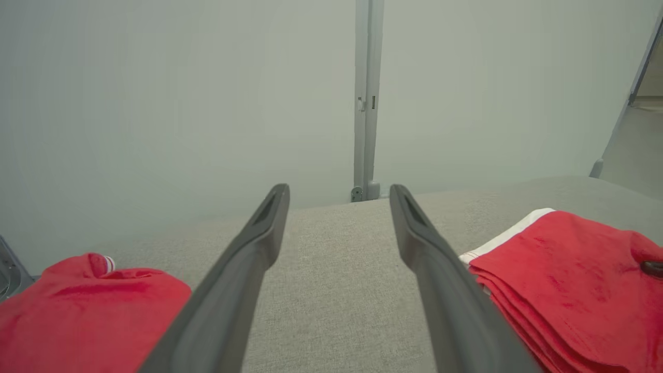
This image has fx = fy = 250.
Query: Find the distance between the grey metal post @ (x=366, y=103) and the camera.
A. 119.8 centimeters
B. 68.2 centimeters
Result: B
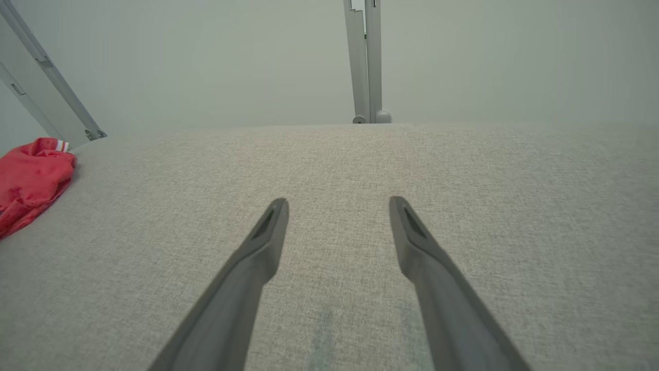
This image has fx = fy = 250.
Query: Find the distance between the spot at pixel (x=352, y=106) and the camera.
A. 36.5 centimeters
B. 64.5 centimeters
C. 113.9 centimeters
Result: B
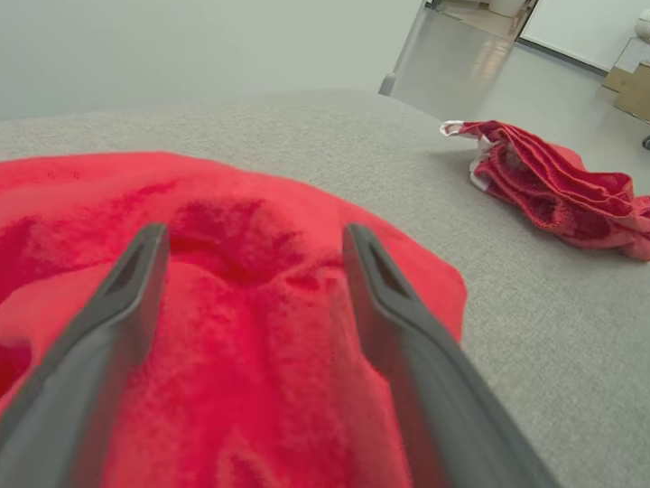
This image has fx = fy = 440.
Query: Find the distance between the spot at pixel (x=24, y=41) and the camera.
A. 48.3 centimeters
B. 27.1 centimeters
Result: A
